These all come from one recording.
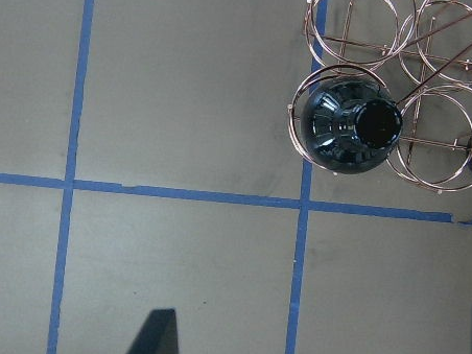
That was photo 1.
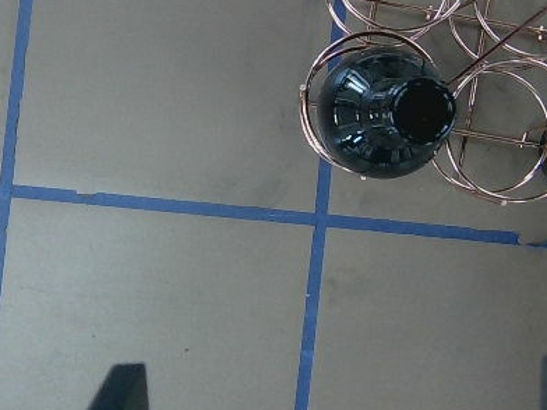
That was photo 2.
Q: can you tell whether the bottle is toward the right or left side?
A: Right.
